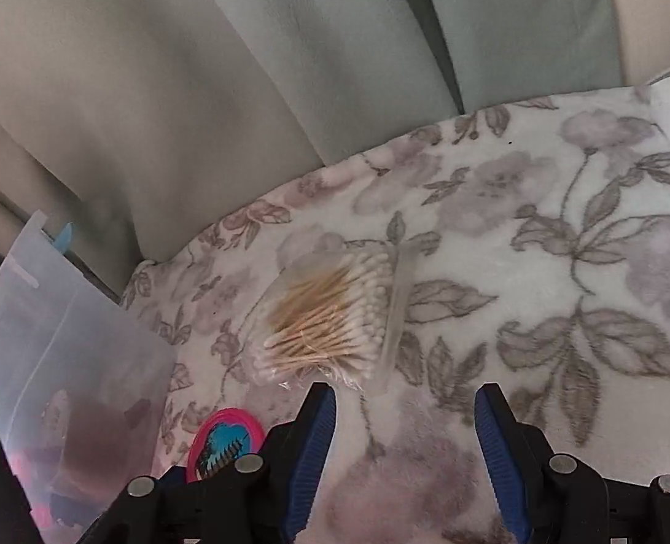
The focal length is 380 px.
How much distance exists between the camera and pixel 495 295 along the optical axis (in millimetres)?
158

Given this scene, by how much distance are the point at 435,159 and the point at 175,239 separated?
0.291 meters

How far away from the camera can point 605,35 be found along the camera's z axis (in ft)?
0.553

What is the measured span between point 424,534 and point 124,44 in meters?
0.332

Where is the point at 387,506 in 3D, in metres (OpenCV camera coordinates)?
(0.018, 0.094, 0.130)

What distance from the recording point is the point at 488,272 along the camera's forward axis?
0.550 ft

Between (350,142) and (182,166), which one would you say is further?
(182,166)

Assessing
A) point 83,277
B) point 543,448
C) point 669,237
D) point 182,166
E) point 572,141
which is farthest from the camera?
point 182,166

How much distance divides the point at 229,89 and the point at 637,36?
294 millimetres

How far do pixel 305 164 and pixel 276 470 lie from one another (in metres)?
0.253

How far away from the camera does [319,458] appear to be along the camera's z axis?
0.092 meters

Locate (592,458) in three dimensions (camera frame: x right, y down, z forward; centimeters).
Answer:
(8.6, 6.5, 9.5)

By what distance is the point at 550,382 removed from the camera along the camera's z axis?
12.1 centimetres

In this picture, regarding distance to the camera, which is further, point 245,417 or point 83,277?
point 83,277

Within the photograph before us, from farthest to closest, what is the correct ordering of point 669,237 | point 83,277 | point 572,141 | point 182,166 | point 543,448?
point 182,166
point 83,277
point 572,141
point 669,237
point 543,448

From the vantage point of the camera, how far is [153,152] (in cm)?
28.5

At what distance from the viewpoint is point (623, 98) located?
0.586 ft

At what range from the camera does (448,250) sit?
0.189m

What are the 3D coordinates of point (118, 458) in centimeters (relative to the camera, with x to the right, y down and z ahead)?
(-16.3, 12.7, 21.5)

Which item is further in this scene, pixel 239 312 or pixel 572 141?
pixel 239 312

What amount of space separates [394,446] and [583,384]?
8.1cm

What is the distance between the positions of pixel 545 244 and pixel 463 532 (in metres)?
0.132

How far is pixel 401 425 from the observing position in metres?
0.148
